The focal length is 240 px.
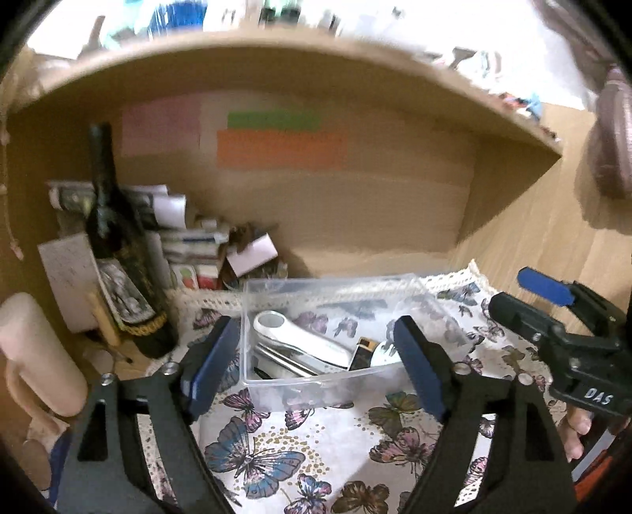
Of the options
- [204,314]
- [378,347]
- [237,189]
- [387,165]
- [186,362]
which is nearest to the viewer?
[186,362]

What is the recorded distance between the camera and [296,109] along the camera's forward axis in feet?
1.080

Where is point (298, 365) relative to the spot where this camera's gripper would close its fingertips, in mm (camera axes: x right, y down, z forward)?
(-22, 100, 144)

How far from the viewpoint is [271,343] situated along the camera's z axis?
29.7 cm

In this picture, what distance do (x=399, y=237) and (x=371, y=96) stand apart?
0.961 ft

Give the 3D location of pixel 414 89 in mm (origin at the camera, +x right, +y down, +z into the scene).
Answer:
(106, -178, 202)

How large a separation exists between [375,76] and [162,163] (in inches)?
13.21

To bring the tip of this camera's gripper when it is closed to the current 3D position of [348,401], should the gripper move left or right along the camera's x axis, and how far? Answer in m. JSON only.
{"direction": "right", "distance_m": 0.037}

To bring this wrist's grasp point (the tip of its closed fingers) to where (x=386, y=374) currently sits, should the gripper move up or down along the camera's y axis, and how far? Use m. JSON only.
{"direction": "down", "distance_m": 0.085}

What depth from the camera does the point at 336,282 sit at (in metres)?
0.343

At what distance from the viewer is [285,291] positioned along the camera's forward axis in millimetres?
357

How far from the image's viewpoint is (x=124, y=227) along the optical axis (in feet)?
0.628

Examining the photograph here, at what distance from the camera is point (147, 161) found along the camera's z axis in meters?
0.306

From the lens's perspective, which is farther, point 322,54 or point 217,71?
point 217,71

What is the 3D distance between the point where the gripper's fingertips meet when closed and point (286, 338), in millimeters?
176

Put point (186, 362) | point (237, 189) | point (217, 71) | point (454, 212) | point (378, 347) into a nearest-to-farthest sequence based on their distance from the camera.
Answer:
point (186, 362) → point (217, 71) → point (378, 347) → point (237, 189) → point (454, 212)

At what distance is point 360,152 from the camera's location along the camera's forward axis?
387mm

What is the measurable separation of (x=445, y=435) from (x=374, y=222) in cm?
43.7

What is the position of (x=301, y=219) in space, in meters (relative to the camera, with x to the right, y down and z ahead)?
(-0.025, -0.063, 0.425)

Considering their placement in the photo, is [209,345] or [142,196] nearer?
[209,345]

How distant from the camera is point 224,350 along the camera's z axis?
0.308ft

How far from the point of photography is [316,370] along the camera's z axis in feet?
0.923

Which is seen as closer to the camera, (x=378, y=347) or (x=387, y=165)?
(x=378, y=347)

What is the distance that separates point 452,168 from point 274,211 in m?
0.379

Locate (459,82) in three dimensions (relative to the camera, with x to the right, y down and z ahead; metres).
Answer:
(0.132, -0.159, 0.152)

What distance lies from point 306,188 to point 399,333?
33.3cm

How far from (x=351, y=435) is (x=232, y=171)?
0.398m
